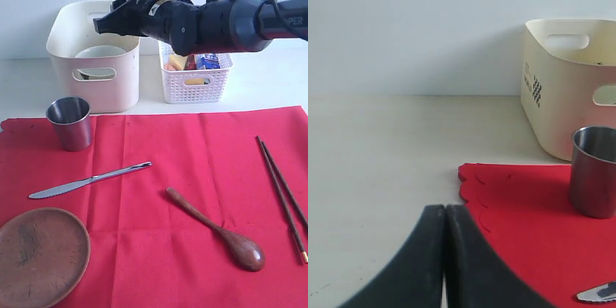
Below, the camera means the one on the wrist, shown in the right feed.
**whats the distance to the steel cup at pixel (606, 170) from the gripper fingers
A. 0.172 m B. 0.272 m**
B.

